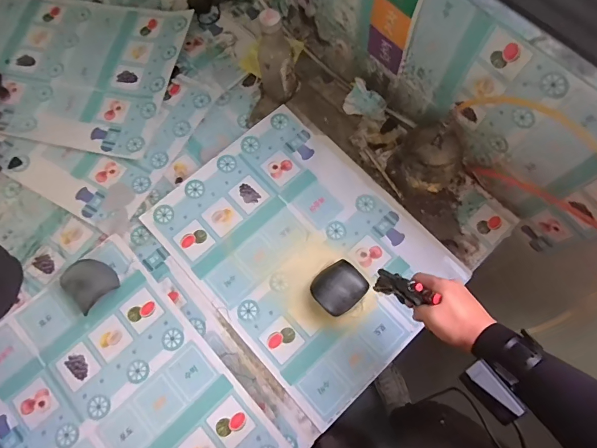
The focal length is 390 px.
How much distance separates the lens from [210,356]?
711 millimetres

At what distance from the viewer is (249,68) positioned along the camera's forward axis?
0.920 meters

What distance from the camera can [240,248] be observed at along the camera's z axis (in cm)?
78.1

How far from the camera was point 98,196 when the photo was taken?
847 mm

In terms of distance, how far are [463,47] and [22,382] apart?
3.159 feet

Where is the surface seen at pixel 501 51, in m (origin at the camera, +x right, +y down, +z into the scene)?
(0.305, -0.258, 0.570)

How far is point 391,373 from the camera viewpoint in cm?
137.7

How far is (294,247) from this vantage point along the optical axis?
0.777 metres

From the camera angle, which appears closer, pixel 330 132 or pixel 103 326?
pixel 103 326

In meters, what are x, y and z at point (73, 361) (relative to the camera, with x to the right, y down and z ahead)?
(-0.409, 0.251, 0.725)

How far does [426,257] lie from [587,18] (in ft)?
1.447

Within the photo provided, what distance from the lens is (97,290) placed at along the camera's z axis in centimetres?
73.5

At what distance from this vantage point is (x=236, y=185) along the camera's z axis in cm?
82.1

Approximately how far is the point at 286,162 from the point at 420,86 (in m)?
0.311

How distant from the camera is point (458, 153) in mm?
698

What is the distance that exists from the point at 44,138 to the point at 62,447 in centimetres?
64.1

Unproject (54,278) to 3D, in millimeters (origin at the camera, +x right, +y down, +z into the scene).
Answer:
(-474, 107, 782)

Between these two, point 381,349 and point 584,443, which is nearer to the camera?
point 584,443

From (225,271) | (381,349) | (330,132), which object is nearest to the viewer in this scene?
(381,349)

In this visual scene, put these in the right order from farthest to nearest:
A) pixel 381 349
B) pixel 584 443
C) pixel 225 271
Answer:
pixel 225 271
pixel 381 349
pixel 584 443

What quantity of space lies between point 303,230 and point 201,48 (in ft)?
1.763

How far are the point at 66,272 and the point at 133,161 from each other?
265 millimetres
